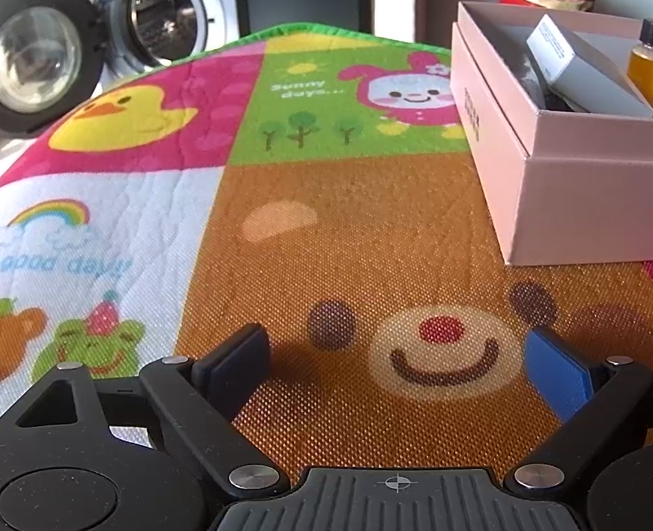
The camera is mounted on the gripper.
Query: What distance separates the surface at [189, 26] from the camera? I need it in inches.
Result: 51.6
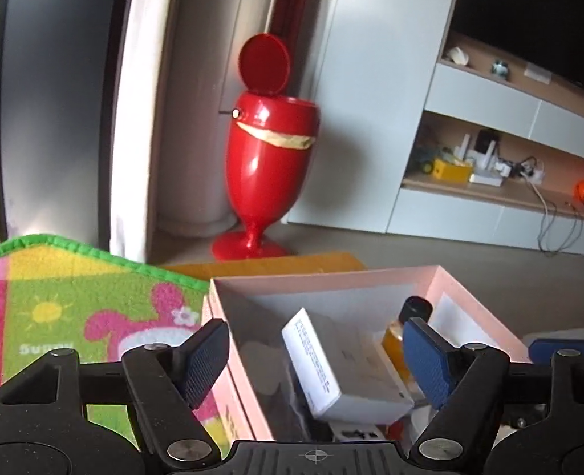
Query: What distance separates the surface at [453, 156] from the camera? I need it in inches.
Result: 77.3
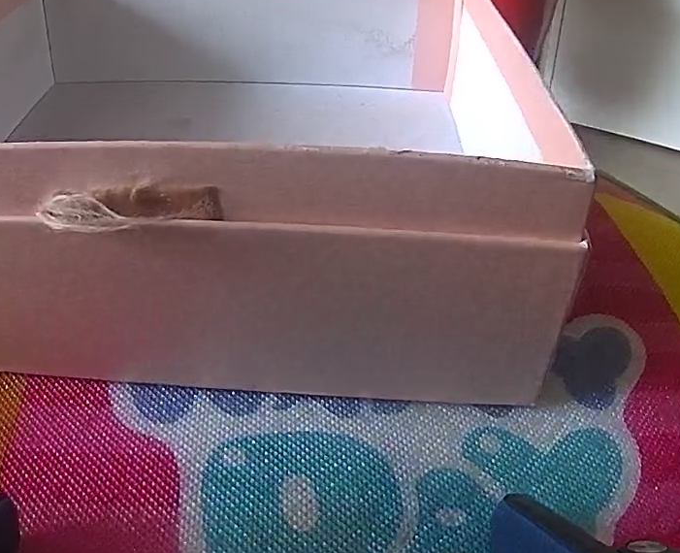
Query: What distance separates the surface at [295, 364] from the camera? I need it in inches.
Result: 6.9
